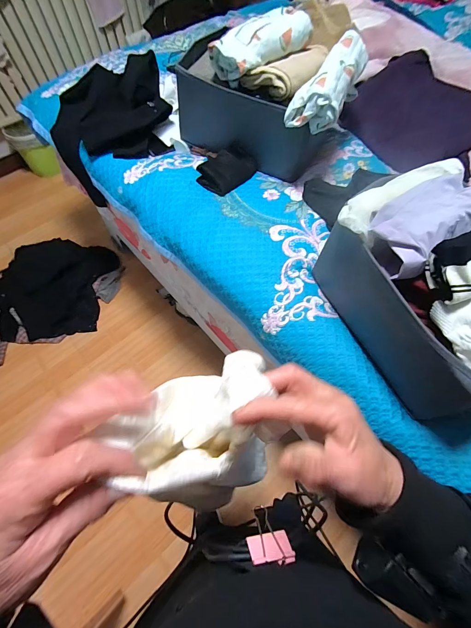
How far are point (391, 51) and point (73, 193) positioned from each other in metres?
1.82

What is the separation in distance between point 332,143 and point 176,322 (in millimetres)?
943

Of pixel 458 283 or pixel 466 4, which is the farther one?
pixel 466 4

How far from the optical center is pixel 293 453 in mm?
171

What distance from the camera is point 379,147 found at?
858 millimetres

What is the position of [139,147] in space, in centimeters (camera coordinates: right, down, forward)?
(-27.4, -47.4, 84.1)

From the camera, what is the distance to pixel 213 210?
0.74 m

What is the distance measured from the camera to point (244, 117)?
750 mm

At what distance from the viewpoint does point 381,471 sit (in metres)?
0.20

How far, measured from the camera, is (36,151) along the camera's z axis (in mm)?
1845

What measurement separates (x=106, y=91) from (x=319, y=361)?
3.196 feet

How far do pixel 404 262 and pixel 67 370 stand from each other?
1.38m

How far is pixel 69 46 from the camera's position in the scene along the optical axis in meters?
1.69

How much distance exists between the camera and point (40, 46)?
5.265 feet

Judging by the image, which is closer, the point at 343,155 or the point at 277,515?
the point at 277,515

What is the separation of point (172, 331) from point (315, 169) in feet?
2.95

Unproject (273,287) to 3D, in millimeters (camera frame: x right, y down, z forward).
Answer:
(83, -59, 641)

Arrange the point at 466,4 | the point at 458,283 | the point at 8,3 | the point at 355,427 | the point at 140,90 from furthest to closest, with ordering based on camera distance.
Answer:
the point at 8,3
the point at 466,4
the point at 140,90
the point at 458,283
the point at 355,427

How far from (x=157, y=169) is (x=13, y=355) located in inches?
44.75

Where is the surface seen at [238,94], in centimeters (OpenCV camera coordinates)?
(0.7, -53.0, 71.4)

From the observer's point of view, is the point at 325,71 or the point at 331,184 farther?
the point at 331,184

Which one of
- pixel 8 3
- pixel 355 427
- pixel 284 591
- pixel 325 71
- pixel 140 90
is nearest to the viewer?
pixel 355 427

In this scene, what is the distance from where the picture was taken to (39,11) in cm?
152.1
